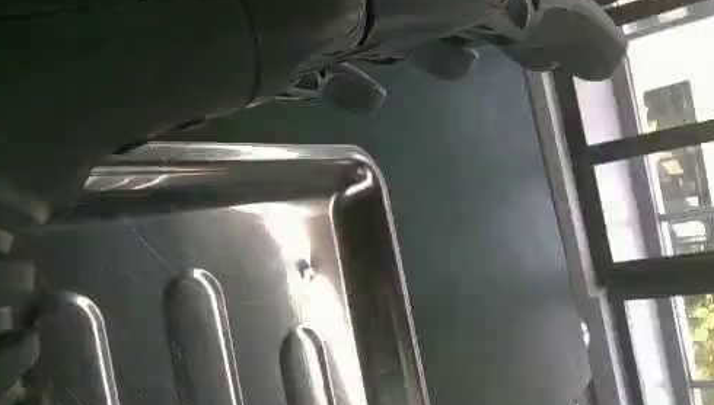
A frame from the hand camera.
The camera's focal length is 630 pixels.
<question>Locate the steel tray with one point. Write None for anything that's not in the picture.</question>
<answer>(x=233, y=363)</answer>
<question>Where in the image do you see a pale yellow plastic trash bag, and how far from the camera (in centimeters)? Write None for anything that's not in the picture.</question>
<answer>None</answer>
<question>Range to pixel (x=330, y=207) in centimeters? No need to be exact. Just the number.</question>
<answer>28</answer>
